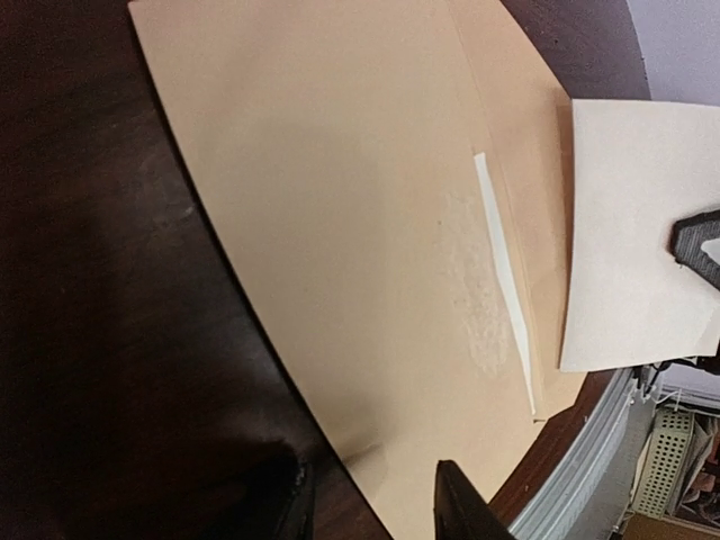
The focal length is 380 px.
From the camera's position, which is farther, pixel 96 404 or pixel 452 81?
pixel 452 81

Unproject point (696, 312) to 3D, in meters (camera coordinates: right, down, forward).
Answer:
(0.160, 0.015, 0.138)

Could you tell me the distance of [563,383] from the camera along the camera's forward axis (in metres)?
0.197

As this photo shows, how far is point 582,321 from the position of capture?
0.160 m

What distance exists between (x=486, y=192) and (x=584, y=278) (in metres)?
0.063

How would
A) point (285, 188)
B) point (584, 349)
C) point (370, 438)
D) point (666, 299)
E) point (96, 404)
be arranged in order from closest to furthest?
point (96, 404), point (285, 188), point (370, 438), point (666, 299), point (584, 349)

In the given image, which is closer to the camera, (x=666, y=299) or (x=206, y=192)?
(x=206, y=192)

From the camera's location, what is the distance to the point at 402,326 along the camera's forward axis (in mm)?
110

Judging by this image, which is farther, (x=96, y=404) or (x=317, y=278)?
(x=317, y=278)

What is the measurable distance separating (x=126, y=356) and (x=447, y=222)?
0.098m

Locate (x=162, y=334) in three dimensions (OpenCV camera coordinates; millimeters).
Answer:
(-43, 11, 70)

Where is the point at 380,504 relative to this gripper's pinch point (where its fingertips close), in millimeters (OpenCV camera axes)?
(2, 22, 20)

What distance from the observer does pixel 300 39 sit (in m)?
0.082

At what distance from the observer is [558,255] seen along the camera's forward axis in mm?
176

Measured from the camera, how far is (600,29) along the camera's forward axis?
25.0 cm

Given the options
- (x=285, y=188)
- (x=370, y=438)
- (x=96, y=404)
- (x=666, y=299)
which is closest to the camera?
(x=96, y=404)

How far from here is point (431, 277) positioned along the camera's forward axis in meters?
0.116

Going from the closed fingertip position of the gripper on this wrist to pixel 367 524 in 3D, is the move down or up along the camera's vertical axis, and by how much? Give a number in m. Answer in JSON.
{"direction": "down", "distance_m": 0.030}

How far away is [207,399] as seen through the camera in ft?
0.254

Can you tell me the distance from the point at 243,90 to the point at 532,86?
145 millimetres

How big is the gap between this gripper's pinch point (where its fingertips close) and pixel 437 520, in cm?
2.1

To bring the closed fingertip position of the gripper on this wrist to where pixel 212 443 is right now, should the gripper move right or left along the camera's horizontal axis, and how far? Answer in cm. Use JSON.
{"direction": "left", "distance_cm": 3.8}

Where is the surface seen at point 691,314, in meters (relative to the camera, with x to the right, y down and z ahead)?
(0.158, 0.016, 0.140)

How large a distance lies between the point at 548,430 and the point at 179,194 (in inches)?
8.79

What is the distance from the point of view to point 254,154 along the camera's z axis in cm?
7.9

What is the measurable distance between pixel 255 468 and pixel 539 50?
0.226 m

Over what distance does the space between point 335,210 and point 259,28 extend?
5.1 centimetres
